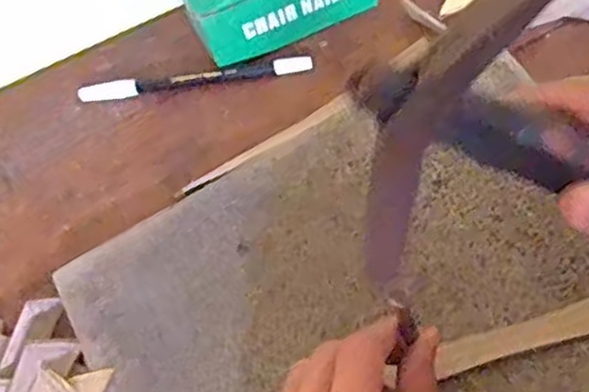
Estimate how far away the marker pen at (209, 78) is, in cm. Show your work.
Edges: (76, 96), (313, 63)
Physical span across the view ≈ 15.3 cm
Span in pixels = √((313 − 76)² + (96 − 63)²) = 239 px
Focal length ≈ 700 px
Depth = focal length × physical span ÷ span in pixels = 700 × 15.3 ÷ 239 = 44.8 cm
